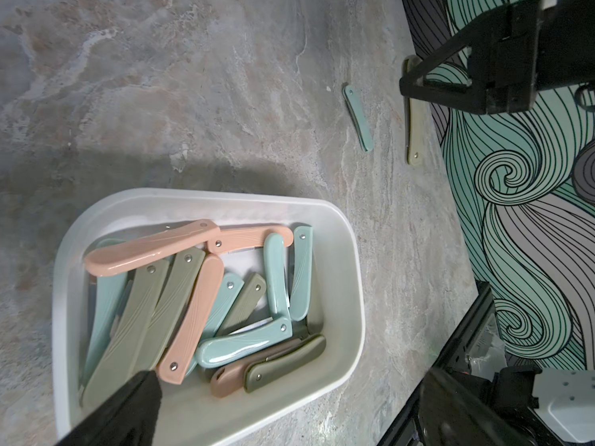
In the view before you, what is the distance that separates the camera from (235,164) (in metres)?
0.284

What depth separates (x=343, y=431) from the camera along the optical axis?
12.79 inches

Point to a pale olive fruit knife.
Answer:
[414, 127]

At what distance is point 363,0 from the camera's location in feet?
1.608

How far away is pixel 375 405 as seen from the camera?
366mm

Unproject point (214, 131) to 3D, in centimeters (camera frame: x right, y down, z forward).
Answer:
(-8.5, -8.8, 27.4)

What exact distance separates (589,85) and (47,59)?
0.398 metres

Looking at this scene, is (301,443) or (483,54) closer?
(483,54)

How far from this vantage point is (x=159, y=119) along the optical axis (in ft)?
0.793

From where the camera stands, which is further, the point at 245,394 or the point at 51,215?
the point at 245,394

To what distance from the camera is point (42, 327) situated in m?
0.173

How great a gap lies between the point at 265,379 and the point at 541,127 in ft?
2.180

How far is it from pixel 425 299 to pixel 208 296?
1.319 ft

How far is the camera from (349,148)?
40.5 cm

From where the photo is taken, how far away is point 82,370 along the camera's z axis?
6.69 inches

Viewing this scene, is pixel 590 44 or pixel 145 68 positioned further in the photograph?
pixel 145 68

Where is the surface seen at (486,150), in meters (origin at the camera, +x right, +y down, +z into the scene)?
(0.417, -0.150, 0.614)

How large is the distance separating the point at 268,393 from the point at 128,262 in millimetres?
149
